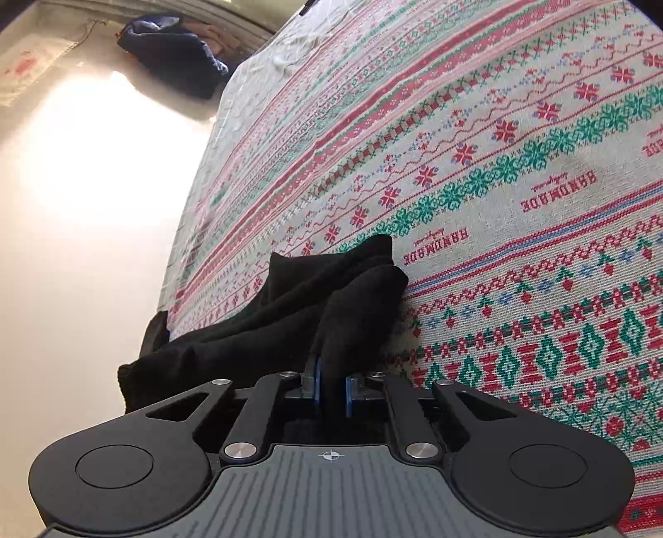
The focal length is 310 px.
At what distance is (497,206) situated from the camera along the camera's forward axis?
0.131 meters

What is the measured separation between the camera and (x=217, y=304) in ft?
1.315

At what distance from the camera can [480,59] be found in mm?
155

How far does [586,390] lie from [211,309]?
0.427 m

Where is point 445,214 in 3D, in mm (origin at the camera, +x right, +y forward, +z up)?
(59, 155, 38)

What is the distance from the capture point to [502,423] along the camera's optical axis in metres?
0.064

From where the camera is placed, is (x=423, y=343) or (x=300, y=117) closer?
(x=423, y=343)

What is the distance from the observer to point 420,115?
0.189 metres

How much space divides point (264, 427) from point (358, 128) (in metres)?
0.257

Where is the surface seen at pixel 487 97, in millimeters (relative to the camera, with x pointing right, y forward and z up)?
(94, 148, 116)

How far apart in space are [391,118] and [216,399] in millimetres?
224

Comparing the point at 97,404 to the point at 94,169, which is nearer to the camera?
the point at 97,404

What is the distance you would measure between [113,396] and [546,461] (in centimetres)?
160.7

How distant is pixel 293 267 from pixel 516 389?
0.532ft

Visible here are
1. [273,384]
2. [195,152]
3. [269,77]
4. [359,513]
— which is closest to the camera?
[359,513]

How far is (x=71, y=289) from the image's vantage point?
1113 millimetres

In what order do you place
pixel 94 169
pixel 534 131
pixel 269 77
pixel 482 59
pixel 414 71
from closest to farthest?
pixel 534 131, pixel 482 59, pixel 414 71, pixel 269 77, pixel 94 169

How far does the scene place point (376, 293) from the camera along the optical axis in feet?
0.429

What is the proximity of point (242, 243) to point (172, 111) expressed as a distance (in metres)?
2.106

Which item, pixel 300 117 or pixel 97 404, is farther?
pixel 97 404

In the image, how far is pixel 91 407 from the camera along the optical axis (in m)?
1.032

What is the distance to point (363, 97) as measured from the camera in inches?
10.31

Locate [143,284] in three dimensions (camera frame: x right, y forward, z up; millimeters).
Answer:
(-990, 1394, 10)
